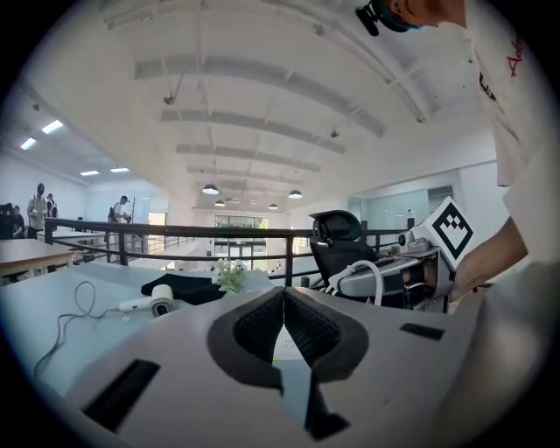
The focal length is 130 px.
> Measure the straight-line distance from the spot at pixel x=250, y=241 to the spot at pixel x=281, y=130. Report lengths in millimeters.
Roughly 6187 millimeters in a straight line.
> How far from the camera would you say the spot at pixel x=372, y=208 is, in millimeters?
The camera is 4912 millimeters from the spot at pixel x=372, y=208.
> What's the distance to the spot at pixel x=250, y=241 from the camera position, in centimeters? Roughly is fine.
Approximately 777 centimeters.
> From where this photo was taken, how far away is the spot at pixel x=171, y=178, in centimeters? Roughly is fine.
Maybe 376 centimeters.
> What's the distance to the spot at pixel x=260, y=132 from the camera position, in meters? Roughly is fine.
3.47 meters.
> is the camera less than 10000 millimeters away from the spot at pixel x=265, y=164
Yes
